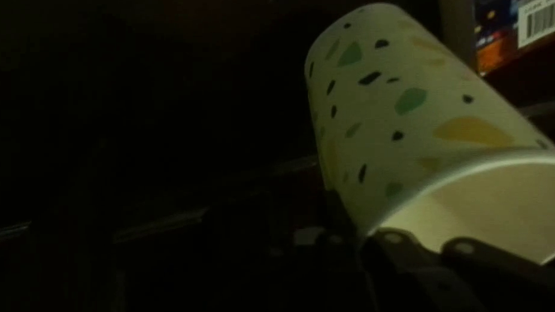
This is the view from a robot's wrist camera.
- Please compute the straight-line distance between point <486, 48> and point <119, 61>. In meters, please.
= 0.198
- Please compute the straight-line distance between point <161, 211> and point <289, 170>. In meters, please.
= 0.102
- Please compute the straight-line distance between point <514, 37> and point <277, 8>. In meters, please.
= 0.127
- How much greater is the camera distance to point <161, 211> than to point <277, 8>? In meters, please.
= 0.094
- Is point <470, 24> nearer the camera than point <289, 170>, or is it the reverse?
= point <470, 24>
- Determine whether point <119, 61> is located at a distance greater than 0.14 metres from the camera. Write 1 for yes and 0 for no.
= 1
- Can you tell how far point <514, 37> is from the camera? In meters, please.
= 0.240
